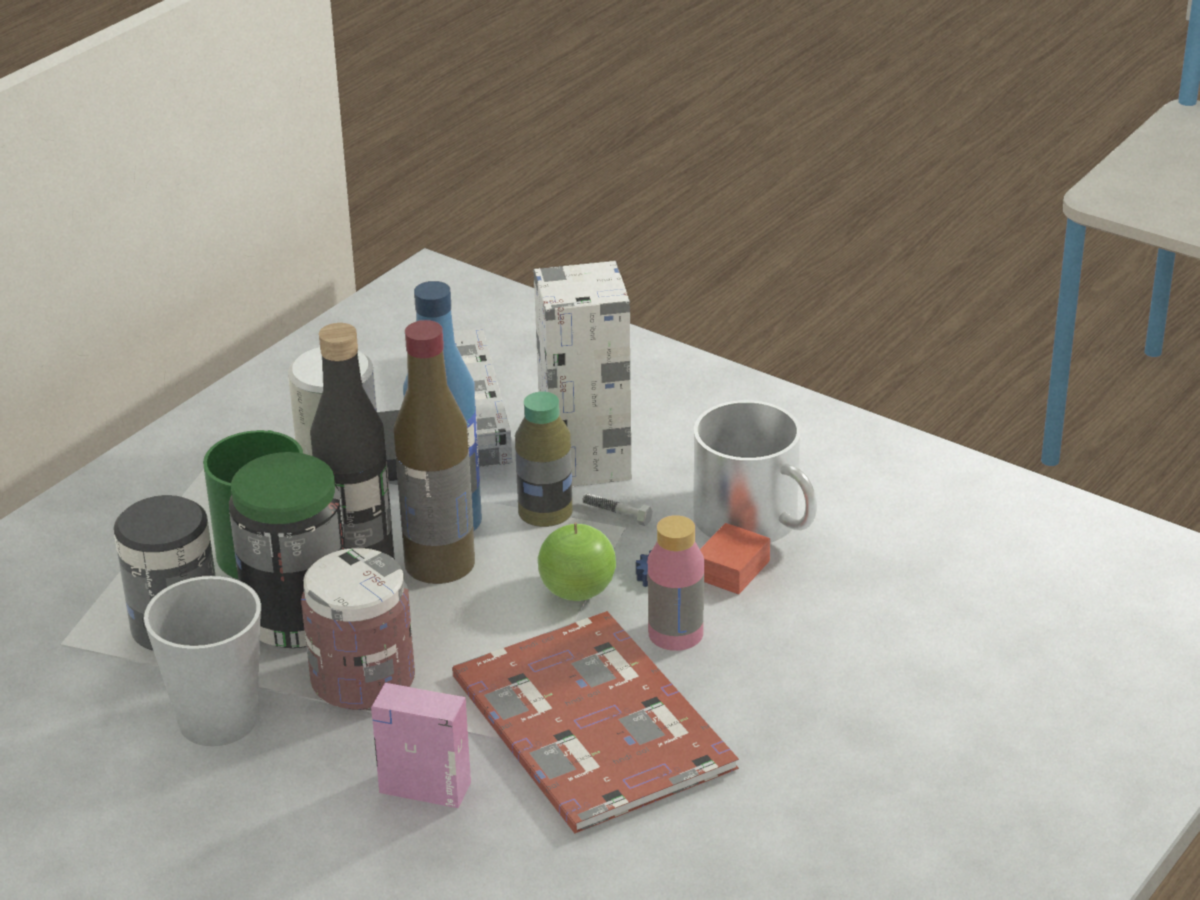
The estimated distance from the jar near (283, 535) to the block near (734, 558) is 38 centimeters.
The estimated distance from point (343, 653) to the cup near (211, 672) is 10 centimeters.
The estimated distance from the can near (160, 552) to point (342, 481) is 16 centimeters.
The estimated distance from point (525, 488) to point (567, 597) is 13 centimeters.
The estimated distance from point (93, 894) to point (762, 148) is 308 centimeters.
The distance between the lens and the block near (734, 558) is 195 centimeters.
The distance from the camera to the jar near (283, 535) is 183 centimeters.
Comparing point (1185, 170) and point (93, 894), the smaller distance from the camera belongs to point (93, 894).
